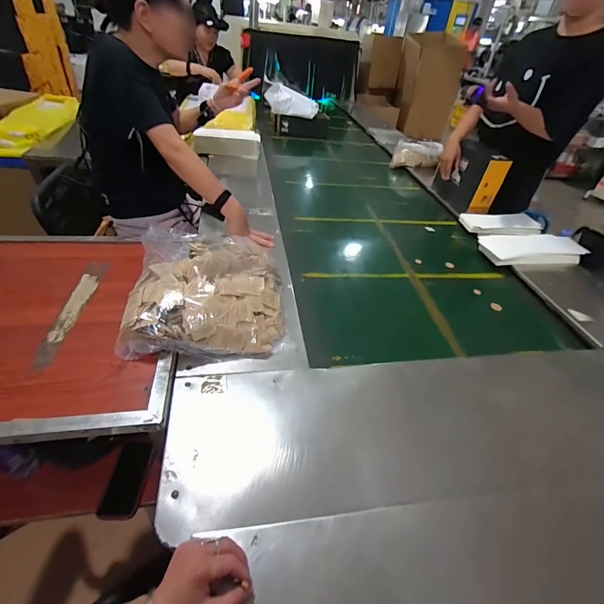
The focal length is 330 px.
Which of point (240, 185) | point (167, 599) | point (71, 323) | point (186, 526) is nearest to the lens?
point (167, 599)

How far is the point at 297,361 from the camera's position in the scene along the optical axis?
714mm

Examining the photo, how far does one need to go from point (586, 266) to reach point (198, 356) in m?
1.350

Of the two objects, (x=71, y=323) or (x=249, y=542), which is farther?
(x=71, y=323)

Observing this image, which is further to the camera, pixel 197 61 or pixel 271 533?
pixel 197 61

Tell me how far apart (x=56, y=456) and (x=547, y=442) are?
3.386ft

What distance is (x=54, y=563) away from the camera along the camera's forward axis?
2.741 feet

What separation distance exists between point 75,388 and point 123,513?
0.330m

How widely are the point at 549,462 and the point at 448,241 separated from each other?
36.26 inches

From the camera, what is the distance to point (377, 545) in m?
0.446

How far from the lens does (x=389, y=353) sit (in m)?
0.862

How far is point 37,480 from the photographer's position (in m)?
0.732

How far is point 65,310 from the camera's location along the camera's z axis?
709 millimetres

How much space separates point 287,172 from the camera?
1.967 m

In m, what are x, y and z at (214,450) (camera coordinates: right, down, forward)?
(-0.143, 0.244, 0.547)

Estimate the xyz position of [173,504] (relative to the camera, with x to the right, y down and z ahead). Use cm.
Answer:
(-18.6, 29.1, 48.0)

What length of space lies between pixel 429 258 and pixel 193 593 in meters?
1.221

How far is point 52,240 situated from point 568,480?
1.285 m

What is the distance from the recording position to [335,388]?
65.1 cm

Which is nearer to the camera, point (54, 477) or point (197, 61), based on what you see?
point (54, 477)

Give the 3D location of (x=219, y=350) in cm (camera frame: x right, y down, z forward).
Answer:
(-16.8, 9.8, 67.7)

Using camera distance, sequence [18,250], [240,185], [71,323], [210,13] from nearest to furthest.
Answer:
[71,323] < [18,250] < [240,185] < [210,13]

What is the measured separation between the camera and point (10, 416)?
0.549 m
